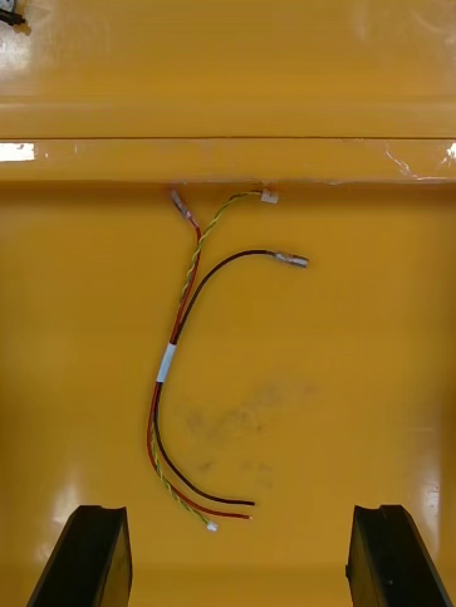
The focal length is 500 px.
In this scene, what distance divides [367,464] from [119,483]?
5.65 inches

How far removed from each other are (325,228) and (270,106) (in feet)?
0.29

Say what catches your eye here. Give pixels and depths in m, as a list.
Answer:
- yellow bin (364, 382): 0.275 m

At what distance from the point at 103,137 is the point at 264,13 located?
0.11 m

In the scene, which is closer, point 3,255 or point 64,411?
point 3,255

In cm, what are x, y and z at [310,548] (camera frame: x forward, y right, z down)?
(30.2, 5.0, 14.7)

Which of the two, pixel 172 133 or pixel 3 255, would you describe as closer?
pixel 172 133

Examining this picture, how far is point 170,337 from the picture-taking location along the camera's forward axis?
0.887ft

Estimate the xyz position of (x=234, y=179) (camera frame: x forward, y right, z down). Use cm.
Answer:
(18.8, 0.2, -4.8)

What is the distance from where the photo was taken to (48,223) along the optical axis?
257mm

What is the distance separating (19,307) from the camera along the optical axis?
0.27 metres

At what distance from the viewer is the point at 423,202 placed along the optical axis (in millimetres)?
250

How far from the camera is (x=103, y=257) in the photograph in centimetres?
26.0

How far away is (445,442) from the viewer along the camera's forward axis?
0.929 feet

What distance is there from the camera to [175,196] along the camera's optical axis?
0.25 metres

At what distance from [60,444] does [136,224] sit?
0.13 metres

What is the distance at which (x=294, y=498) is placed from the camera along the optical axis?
0.964 feet

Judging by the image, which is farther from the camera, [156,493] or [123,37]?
[156,493]
